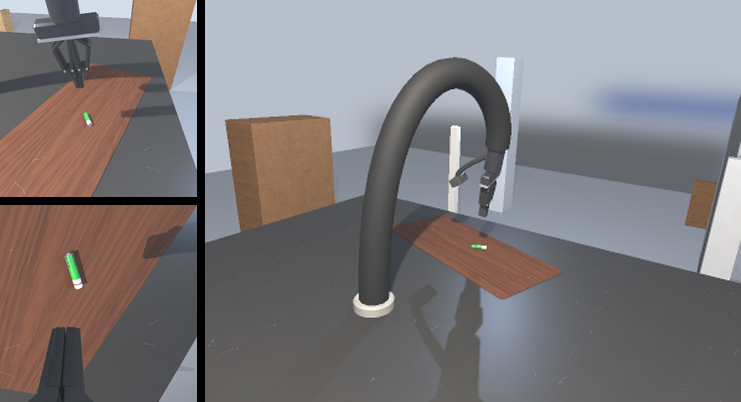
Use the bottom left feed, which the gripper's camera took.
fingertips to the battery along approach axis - 4.2 inches
